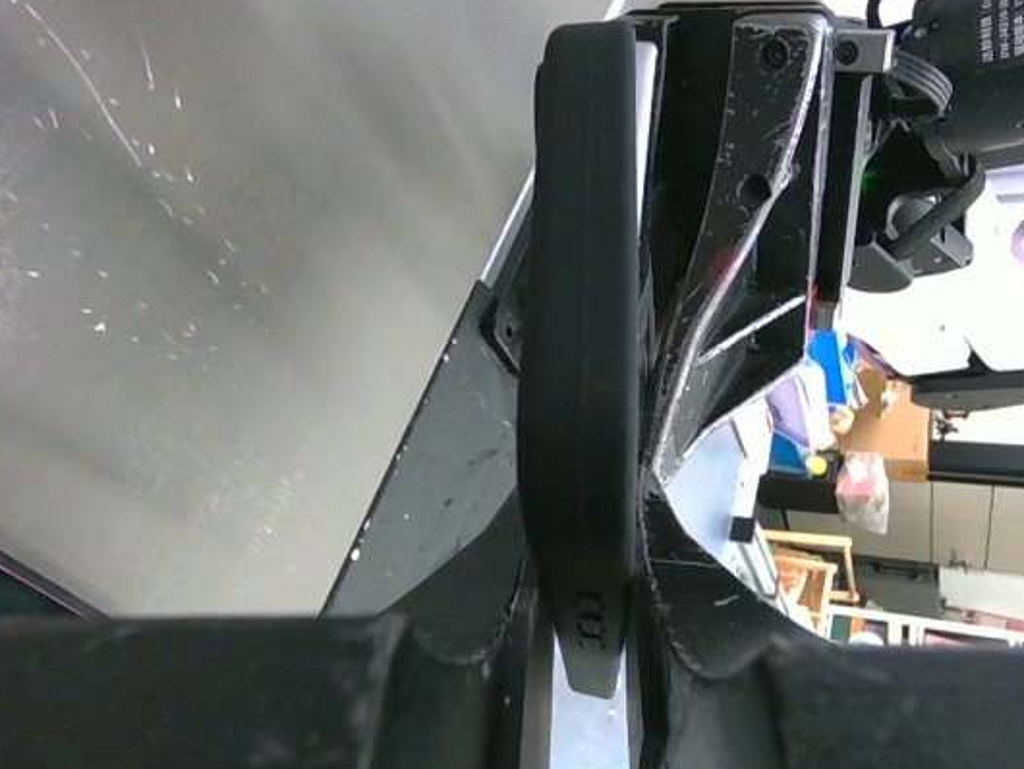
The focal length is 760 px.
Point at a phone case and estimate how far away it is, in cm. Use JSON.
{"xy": [578, 313], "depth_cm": 7.5}
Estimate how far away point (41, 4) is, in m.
0.198
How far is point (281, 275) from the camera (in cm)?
27.3
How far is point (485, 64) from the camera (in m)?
0.384
